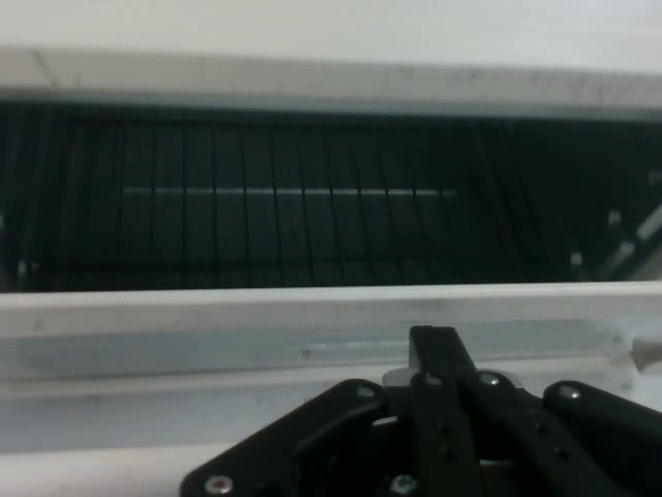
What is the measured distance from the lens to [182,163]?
0.529m

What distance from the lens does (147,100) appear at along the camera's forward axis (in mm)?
202

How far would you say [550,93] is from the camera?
0.219m

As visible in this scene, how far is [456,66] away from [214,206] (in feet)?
1.103

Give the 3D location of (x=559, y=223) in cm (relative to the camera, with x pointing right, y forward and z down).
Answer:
(16.9, 46.7, -1.8)

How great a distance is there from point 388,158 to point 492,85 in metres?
0.352

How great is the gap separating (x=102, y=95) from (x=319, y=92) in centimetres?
6.8

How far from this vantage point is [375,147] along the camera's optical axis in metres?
0.568

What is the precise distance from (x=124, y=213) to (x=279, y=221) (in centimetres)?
12.1

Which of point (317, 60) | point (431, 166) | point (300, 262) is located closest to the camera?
point (317, 60)

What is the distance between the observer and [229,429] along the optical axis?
434 millimetres

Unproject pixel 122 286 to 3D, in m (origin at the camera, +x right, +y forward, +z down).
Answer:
(-0.153, 0.461, 0.028)

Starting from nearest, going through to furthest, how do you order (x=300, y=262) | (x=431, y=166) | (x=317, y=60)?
(x=317, y=60), (x=300, y=262), (x=431, y=166)

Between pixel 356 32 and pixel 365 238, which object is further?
pixel 365 238

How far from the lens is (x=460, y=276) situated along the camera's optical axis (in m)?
0.508

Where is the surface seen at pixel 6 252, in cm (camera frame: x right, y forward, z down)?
(-19.0, 36.9, 0.2)

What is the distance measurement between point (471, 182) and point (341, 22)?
377 mm

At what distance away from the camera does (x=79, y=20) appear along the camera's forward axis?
0.618 ft

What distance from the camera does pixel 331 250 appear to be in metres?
0.504

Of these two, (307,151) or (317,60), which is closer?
(317,60)

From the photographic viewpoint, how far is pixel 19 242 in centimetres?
38.9

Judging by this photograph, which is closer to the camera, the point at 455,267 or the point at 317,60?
the point at 317,60

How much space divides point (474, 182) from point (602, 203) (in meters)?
0.160
